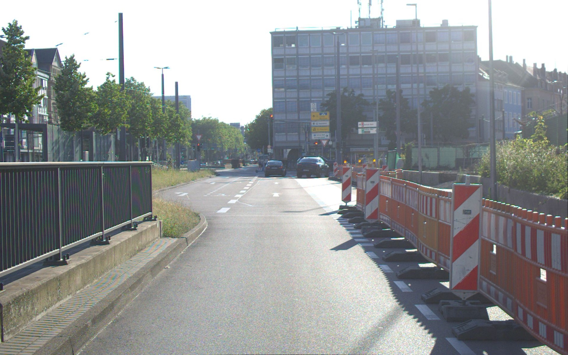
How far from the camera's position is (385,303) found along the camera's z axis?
10827 millimetres

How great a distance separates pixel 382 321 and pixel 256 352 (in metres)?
1.93

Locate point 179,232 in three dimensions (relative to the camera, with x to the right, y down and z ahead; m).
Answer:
(-1.81, 1.04, 17.92)

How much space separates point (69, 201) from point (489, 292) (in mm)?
4325

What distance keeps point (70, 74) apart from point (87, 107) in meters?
1.62

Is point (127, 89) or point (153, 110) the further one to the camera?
point (153, 110)

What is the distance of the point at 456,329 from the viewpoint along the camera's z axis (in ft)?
30.0

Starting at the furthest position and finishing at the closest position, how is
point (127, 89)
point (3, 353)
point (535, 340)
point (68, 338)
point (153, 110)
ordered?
point (153, 110) → point (127, 89) → point (535, 340) → point (68, 338) → point (3, 353)

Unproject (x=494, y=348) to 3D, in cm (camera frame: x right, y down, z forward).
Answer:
(193, 158, 923)

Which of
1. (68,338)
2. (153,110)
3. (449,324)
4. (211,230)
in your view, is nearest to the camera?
(68,338)

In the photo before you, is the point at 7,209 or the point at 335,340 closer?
the point at 7,209

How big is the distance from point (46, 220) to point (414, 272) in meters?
5.32

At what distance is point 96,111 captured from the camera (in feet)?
139

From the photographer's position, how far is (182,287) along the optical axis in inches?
474

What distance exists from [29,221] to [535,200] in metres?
14.9

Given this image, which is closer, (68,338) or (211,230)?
(68,338)

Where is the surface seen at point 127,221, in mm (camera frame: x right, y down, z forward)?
(-2160, 658, 14116)

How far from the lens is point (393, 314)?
9.99 metres

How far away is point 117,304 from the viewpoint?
380 inches

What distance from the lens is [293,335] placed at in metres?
9.01

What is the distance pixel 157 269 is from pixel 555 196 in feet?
31.1

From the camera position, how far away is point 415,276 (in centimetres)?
1285

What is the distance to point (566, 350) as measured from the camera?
23.5ft
